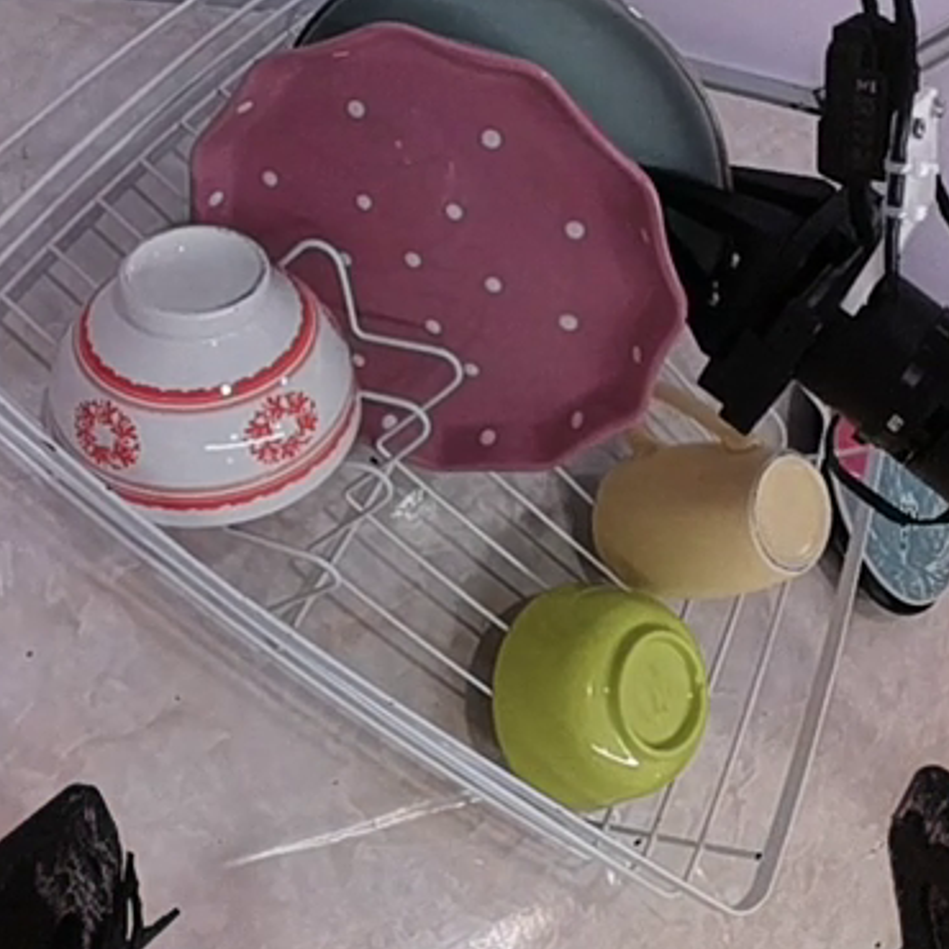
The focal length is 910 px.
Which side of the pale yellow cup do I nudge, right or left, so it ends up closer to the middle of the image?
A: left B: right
B
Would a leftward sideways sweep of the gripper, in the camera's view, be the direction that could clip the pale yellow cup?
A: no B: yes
A
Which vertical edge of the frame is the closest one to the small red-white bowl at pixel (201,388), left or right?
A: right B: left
B
